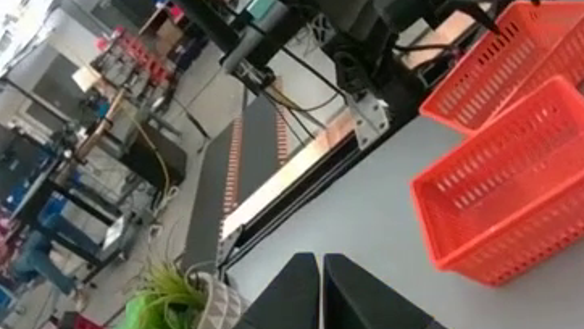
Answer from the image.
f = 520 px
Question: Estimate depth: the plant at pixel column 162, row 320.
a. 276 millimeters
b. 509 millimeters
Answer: b

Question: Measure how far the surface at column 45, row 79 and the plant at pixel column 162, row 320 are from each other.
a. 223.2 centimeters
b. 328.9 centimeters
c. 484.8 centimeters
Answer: c

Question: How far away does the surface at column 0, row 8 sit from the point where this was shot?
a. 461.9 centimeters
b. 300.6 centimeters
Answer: a

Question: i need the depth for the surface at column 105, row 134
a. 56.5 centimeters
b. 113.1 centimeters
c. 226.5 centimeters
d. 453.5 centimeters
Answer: d

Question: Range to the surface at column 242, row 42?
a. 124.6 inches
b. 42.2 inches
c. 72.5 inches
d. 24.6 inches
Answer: b

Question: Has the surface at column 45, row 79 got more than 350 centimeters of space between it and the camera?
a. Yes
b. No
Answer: a

